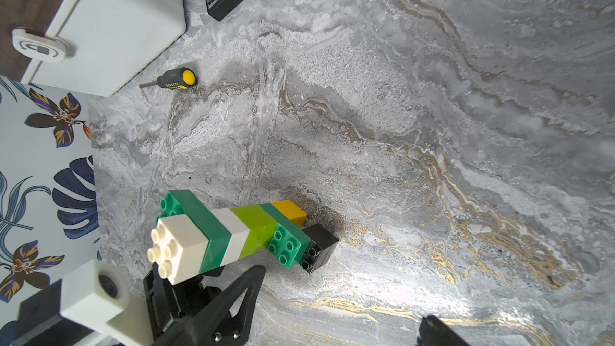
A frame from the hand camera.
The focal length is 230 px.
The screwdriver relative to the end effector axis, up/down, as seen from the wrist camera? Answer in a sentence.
Seen from the wrist camera, the screwdriver sits off the gripper axis vertically, at 8.5 centimeters up.
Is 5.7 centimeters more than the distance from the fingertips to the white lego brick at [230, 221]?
no
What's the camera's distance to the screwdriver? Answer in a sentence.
The distance between the camera and the screwdriver comes out to 34.4 centimeters.
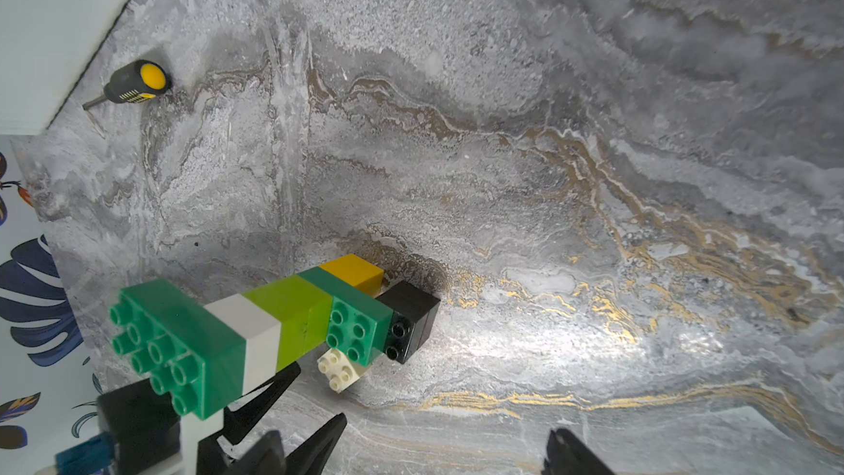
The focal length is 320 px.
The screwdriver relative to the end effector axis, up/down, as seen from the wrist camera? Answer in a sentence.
Seen from the wrist camera, the screwdriver sits off the gripper axis vertically, at 9.6 centimeters up.
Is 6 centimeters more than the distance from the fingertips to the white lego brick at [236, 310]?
no
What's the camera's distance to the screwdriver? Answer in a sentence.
The distance between the camera and the screwdriver comes out to 28.2 centimeters.
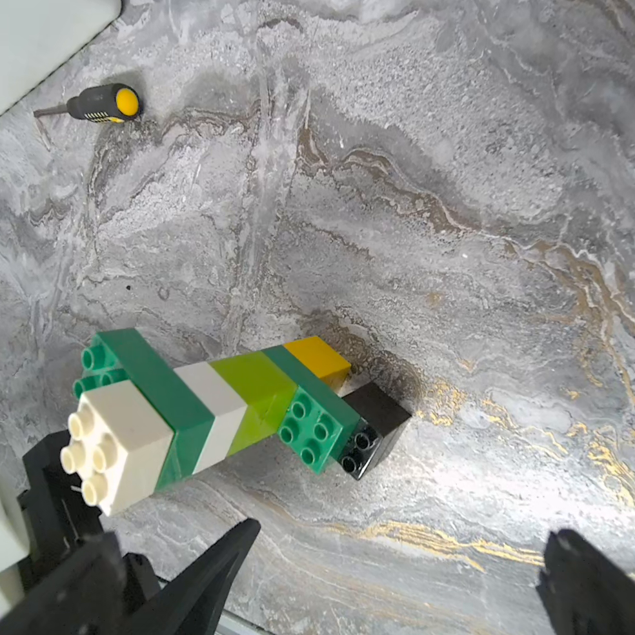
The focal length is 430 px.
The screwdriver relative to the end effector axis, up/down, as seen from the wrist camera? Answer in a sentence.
Seen from the wrist camera, the screwdriver sits off the gripper axis vertically, at 7.2 centimeters up.
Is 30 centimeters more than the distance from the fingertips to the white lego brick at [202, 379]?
yes
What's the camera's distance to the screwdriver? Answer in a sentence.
The distance between the camera and the screwdriver comes out to 34.5 centimeters.
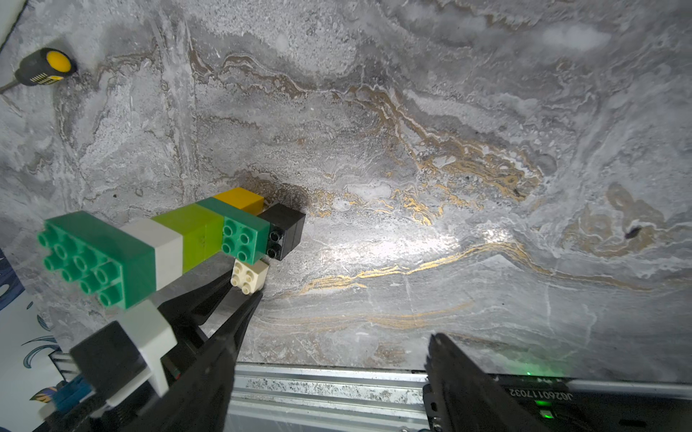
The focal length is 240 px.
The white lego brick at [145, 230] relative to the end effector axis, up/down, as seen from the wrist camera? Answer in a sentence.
Seen from the wrist camera, the white lego brick at [145, 230] sits off the gripper axis vertically, at 0.5 centimeters up.
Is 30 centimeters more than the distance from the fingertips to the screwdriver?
no
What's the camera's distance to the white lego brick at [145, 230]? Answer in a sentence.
The distance between the camera and the white lego brick at [145, 230] comes out to 16.1 centimeters.
